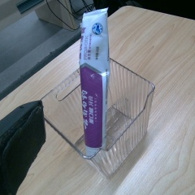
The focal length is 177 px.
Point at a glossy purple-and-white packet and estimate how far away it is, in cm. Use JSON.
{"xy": [94, 81], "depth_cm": 21.6}
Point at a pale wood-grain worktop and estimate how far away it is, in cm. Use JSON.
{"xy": [192, 52], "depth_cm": 36.6}
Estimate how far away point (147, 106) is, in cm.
20.5
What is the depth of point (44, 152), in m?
0.285
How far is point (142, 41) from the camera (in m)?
0.416
